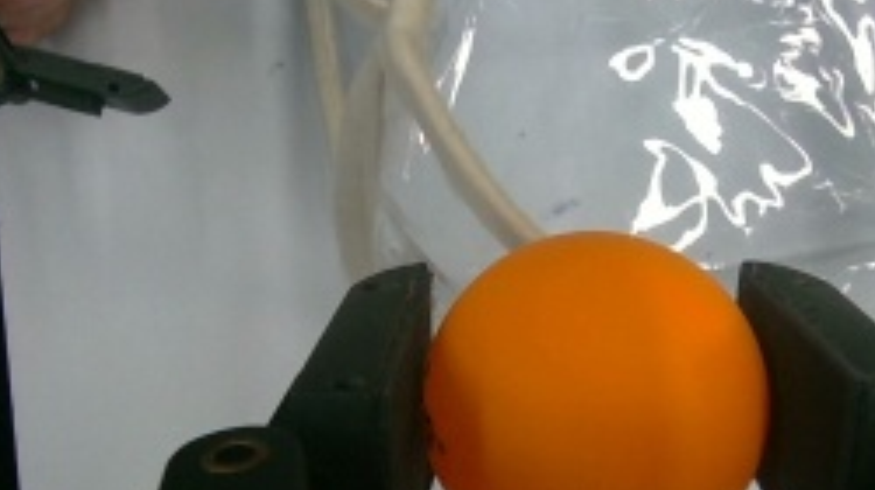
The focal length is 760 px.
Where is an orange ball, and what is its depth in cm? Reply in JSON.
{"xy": [596, 386], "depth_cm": 8.6}
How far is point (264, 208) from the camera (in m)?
0.328
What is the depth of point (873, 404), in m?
0.075
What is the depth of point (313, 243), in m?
0.327
